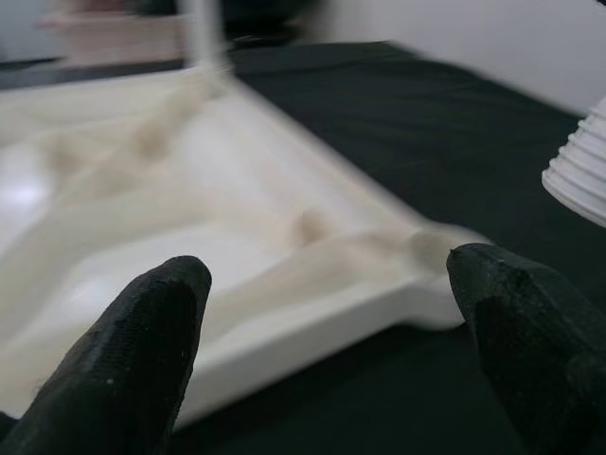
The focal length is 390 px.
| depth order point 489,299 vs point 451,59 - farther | Point 451,59 |
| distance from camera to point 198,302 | 3.6 inches |
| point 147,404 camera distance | 2.5 inches |
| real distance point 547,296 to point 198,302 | 2.9 inches |
